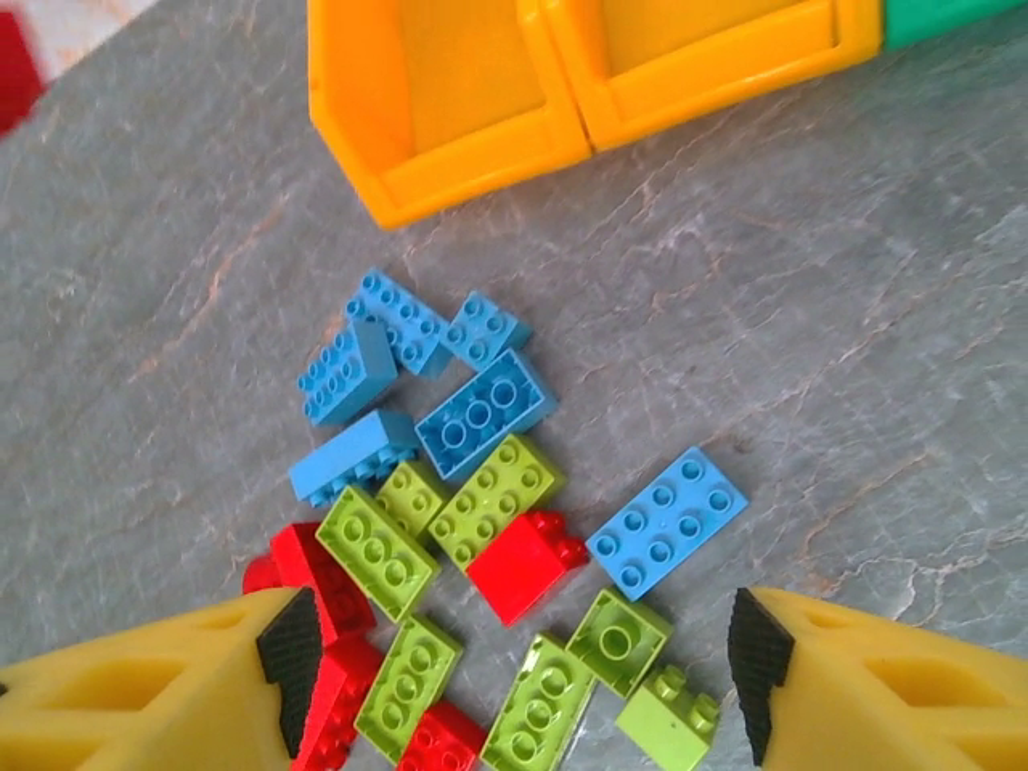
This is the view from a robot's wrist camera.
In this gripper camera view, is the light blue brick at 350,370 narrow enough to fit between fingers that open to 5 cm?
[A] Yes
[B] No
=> A
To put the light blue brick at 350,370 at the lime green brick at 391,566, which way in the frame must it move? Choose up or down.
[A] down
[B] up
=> A
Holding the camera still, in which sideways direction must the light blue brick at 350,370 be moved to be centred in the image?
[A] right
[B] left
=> A
